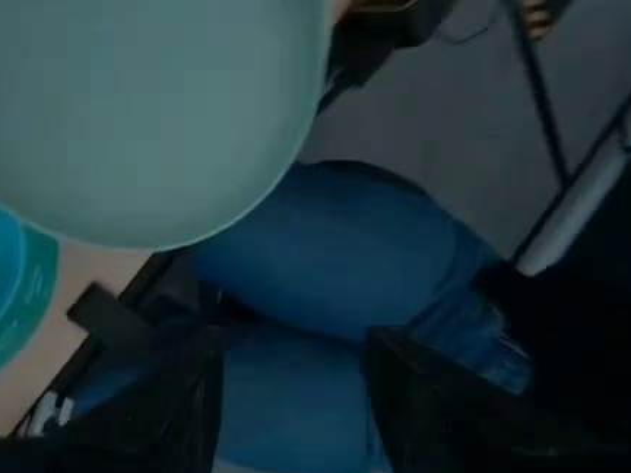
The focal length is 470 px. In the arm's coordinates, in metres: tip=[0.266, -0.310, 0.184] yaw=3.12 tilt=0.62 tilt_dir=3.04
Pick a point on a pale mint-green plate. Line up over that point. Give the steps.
Pale mint-green plate: at (116, 111)
Spot straight below the gripper: (73, 195)
Error right in the picture ≈ 0.028 m
Error up in the picture ≈ 0.041 m
Picture right, in the arm's axes = (cos(yaw), sin(yaw)) = (cos(3.12), sin(3.12)) = (-1.000, 0.022)
Picture up, in the arm's axes = (-sin(yaw), cos(yaw)) = (-0.022, -1.000)
Move = error right × picture right + error up × picture up = 0.028 × (-1.000, 0.022) + 0.041 × (-0.022, -1.000) = (-0.029, -0.040) m
Target = tip + move = (0.266, -0.310) + (-0.029, -0.040) = (0.237, -0.350) m
Length of the move = √((-0.029)² + (-0.040)²) = 0.049 m
Already lined up (within 0.02 m)? 0.049 ≥ 0.02, so no
